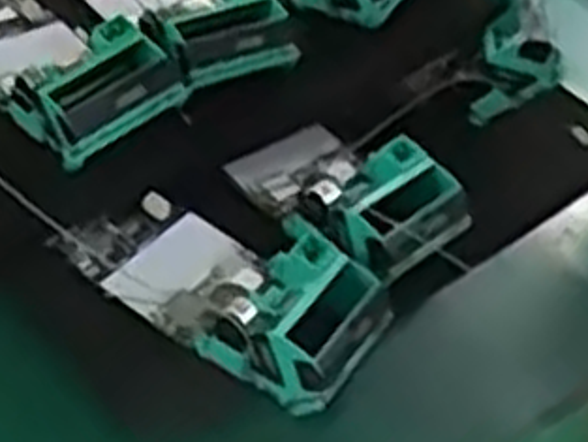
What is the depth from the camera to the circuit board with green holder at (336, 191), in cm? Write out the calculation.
Edge pixels: (225, 168), (470, 226)
Physical span parallel to the image plane ≈ 12.4 cm
Span in the image = √((470 − 225)² + (226 − 168)²) = 252 px
Focal length ≈ 1330 px
Depth = focal length × physical span / span in the image = 1330 × 12.4 / 252 = 65.4 cm
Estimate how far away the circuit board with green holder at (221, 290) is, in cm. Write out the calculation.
Edge pixels: (61, 231), (317, 413)
Physical span parallel to the image plane ≈ 14.5 cm
Span in the image = √((317 − 61)² + (413 − 231)²) = 314 px
Depth = focal length × physical span / span in the image = 1330 × 14.5 / 314 = 61.4 cm
